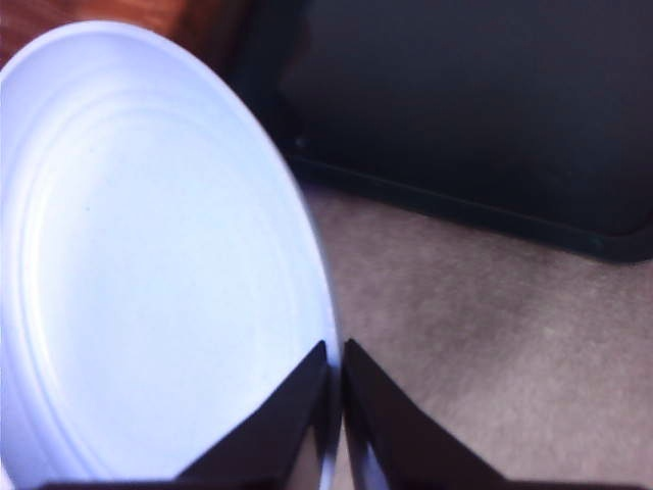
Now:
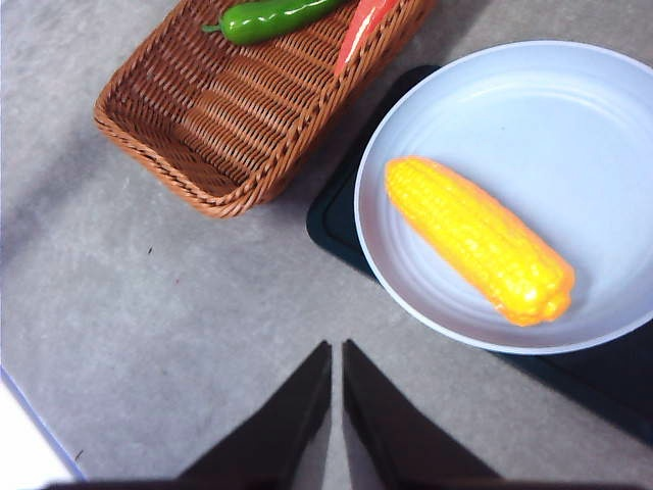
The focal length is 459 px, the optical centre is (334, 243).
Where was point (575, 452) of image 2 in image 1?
[527, 290]
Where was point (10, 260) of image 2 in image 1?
out of view
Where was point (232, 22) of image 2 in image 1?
out of view
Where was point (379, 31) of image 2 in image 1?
out of view
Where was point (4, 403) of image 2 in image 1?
out of view
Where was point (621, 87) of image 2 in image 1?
out of view
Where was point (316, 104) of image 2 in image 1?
out of view
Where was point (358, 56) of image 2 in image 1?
out of view
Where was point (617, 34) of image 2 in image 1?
out of view
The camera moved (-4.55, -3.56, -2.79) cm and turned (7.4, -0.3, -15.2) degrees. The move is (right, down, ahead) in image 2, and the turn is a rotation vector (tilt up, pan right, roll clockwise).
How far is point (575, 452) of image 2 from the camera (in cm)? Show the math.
In image 1: (527, 290)
Lens distortion: small
Without the rotation = (527, 290) rotated by (-7.4, 0.3, 15.2) degrees = (508, 402)
Parallax in x = 508 − 575 = -67 px
Pixels from centre = 508 − 334 = 174 px
Depth = (focal length × move right − pixels from centre × move ahead) ÷ parallax = (459 × (-4.55) − 174 × (-2.79)) ÷ (-67) = (-2088.45 − (-485.46)) ÷ (-67) = -1602.99 ÷ (-67) = 23.9 cm
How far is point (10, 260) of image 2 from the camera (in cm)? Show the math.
In image 1: out of view, so can't triangulate
Estimated depth ≈ 43.1 cm
